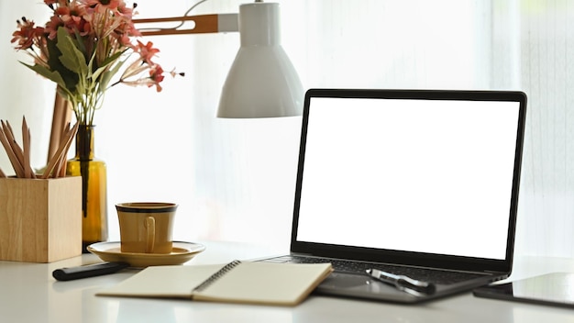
Along the viewing direction, how far away is the white saucer in meters?
Around 1.7 meters.

Compute the depth of the spiral notebook located at <226, 283> in camera coordinates. Use meters.
Around 1.5 meters.

Give me the depth of the amber glass vase located at <90, 187>. Use meters.
Around 1.8 meters.

Tell me how far into the scene the black pen located at <88, 271> sits, measured from the camera. Use meters.
Around 1.6 meters.

Estimate how far from the lens the laptop keyboard is. Use meters.
Around 1.6 meters.

Can you tell how far the point at <58, 44> is from the camera in meters?
Around 1.8 meters.

